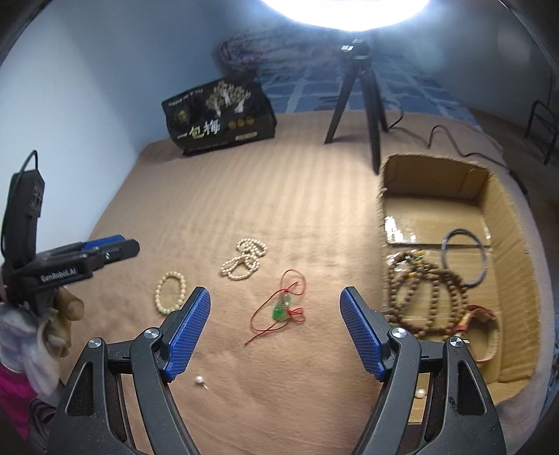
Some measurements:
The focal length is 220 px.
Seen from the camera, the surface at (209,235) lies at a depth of 11.9 in.
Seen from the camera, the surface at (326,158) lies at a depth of 13.2 in.
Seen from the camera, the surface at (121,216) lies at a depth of 16.4 in.
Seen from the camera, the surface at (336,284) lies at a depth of 8.4 in.
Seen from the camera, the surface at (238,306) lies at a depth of 8.9 in.
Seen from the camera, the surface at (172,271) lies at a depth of 11.1 in.
